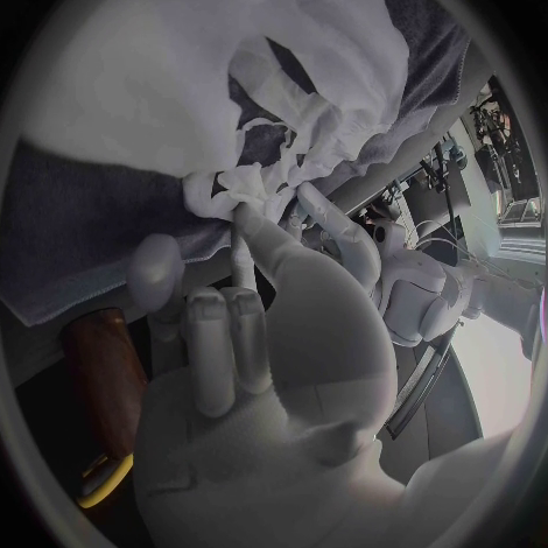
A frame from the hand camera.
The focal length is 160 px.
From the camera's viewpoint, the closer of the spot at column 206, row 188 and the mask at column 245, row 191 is the spot at column 206, row 188.
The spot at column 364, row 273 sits 6.1 in from the camera.
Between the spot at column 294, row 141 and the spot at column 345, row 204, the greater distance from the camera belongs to the spot at column 345, row 204.
